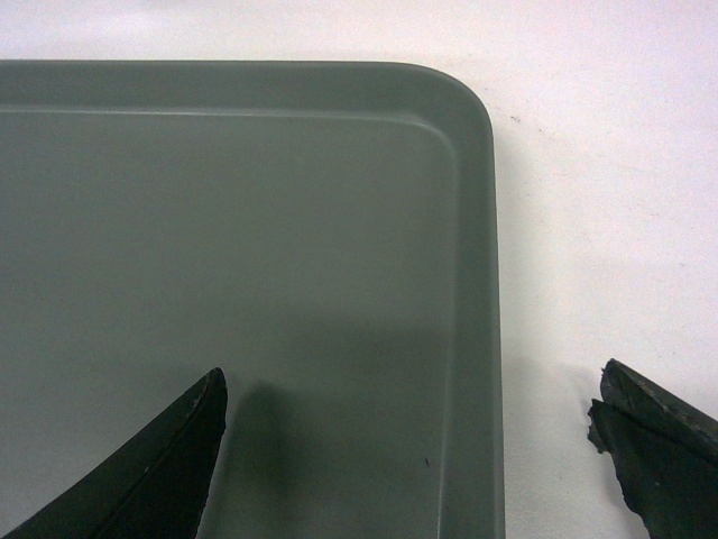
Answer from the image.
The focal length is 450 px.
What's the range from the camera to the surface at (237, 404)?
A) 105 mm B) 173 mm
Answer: A
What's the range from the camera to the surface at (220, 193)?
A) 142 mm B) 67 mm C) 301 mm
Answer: A
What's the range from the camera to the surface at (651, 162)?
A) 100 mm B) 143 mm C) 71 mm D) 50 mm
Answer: B
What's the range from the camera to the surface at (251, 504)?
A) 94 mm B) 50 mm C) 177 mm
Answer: A
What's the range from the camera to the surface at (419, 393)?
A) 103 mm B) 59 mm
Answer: A
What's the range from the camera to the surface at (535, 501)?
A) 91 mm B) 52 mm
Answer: A
